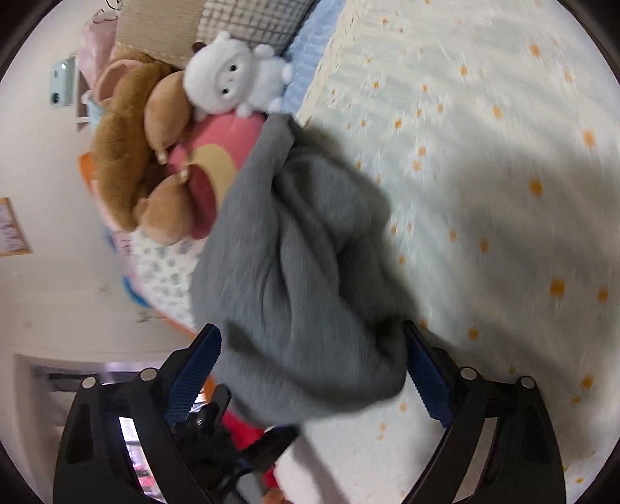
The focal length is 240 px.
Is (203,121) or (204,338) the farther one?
(203,121)

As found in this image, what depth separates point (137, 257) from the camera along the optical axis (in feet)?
1.847

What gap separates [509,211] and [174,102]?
1.316 ft

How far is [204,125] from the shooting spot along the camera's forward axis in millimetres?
318

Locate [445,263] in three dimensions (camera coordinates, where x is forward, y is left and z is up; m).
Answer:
(0.091, -0.058, -0.002)

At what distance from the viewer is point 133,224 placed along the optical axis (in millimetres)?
370

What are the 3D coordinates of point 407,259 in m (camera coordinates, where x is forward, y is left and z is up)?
(0.111, -0.049, -0.001)

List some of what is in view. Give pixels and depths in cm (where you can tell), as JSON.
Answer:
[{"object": "pink cushion", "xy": [220, 143], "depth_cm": 32.2}, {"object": "checked pillow", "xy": [248, 23]}, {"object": "white sheep", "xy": [236, 78], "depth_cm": 25.3}]

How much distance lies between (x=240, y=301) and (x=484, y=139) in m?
0.133

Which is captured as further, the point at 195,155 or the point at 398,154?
the point at 195,155

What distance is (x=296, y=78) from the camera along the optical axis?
264 mm

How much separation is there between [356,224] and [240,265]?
0.062 metres

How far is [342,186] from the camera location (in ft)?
0.407

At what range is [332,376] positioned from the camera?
95 millimetres

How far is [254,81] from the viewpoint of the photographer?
27.0cm

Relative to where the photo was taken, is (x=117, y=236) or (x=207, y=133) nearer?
(x=207, y=133)

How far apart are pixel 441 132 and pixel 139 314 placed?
70.73 inches

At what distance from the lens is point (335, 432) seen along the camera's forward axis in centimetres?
16.5
